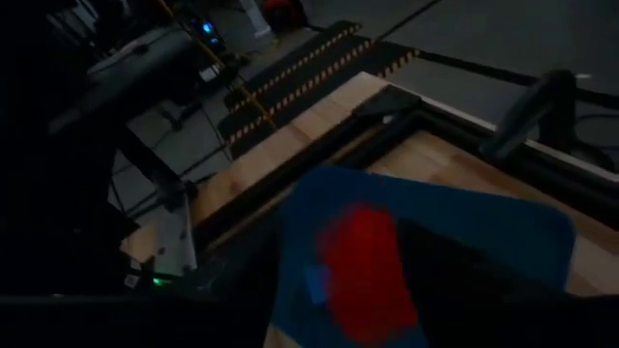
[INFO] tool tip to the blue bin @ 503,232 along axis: 6.2 centimeters.
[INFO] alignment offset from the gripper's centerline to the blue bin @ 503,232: Right 10.0 centimeters; down 3.9 centimeters.
